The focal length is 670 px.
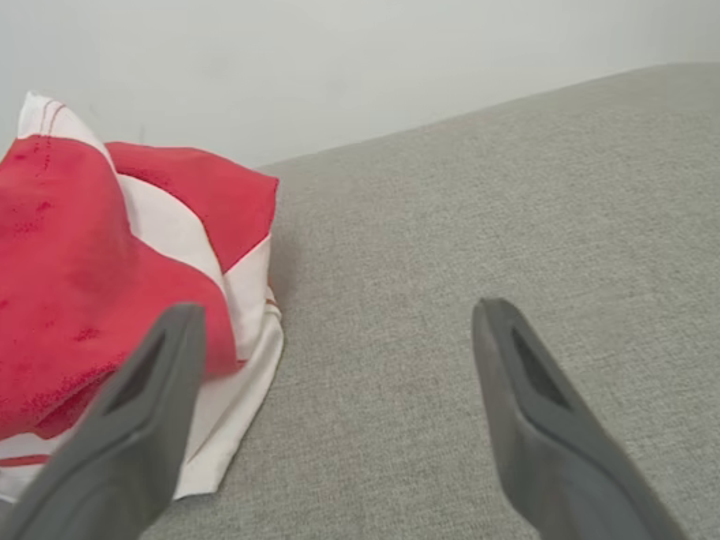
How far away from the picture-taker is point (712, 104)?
1.351 ft

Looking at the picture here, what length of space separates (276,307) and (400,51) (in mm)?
398

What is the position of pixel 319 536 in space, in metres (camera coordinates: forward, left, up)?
(0.211, 0.013, -0.086)

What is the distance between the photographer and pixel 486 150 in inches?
16.22

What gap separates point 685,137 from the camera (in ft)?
1.235

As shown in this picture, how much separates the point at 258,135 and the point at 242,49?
7.9cm

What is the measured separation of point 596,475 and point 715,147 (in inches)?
13.48

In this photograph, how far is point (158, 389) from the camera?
8.8cm

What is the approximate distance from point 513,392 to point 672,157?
12.45 inches

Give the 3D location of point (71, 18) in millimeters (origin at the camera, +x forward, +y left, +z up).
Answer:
(576, 245, 214)

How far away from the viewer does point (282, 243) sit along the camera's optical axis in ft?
1.195

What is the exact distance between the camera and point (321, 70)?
620 mm

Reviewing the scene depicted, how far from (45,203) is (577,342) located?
200 millimetres

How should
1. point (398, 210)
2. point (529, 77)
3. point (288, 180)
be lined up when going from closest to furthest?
point (398, 210) → point (288, 180) → point (529, 77)

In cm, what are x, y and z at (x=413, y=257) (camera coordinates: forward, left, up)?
(32.3, -2.6, 0.6)

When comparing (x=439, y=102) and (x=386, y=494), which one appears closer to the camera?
(x=386, y=494)

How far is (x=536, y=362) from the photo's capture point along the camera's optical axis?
0.314 feet

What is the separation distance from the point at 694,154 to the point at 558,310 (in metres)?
0.151

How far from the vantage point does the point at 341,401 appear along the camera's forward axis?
0.254 metres

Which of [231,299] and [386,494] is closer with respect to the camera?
[386,494]

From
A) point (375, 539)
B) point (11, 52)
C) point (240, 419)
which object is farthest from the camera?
point (11, 52)

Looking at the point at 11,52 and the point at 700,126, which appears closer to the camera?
the point at 700,126

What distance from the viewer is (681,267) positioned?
27.9cm
